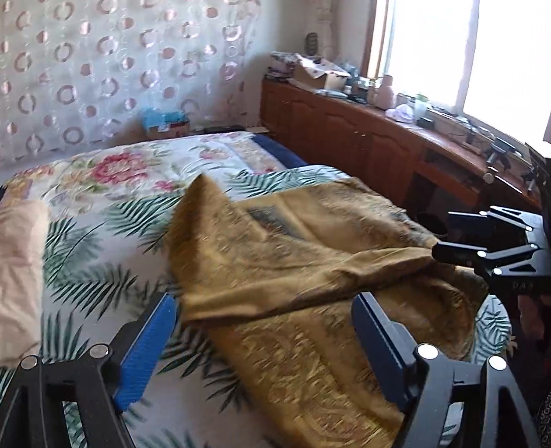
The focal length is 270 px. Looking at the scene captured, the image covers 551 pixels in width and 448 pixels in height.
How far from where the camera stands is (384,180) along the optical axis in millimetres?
1426

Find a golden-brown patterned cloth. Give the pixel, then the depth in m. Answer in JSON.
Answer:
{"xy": [292, 267], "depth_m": 0.277}

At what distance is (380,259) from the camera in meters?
0.273

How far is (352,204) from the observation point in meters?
0.417

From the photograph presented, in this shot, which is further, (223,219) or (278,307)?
(223,219)

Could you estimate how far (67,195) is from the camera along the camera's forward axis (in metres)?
0.802

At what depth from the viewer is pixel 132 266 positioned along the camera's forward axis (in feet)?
0.912

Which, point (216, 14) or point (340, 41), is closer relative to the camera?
point (216, 14)

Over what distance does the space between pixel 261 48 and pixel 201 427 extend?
2335mm

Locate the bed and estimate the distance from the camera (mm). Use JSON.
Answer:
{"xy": [103, 241], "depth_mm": 299}

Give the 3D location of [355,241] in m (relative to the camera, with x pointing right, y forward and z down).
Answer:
(0.106, 0.347, 0.022)

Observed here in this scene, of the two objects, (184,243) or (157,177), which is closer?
(184,243)

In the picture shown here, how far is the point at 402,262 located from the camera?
263 millimetres

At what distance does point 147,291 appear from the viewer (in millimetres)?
255

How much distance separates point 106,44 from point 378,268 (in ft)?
6.543

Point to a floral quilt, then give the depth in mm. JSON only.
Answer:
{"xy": [130, 171], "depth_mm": 1008}

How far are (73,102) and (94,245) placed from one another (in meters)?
1.757

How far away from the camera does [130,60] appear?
1416 mm

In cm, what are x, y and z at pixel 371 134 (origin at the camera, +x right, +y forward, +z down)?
(54.5, 141.2, -50.4)

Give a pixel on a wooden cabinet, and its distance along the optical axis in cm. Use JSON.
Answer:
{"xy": [357, 131], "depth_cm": 148.4}

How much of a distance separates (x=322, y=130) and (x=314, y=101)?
209 millimetres
